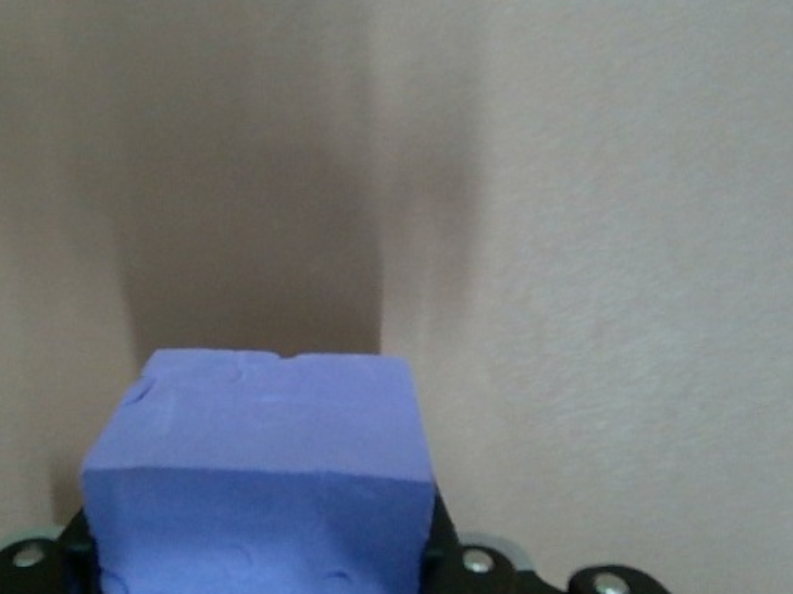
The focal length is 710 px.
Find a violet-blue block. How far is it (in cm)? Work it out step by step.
Position in the image: (261, 483)
Endpoints: (87, 515), (430, 515)
Size in the image = 430 - 87 = 343 px
Actual size: about 5.6 cm
Distance from the camera = focal length * actual size / size in the image = 710 * 5.6 / 343 = 11.6 cm
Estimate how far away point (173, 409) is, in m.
0.131
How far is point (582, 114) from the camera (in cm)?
17.3
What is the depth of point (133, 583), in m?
0.116
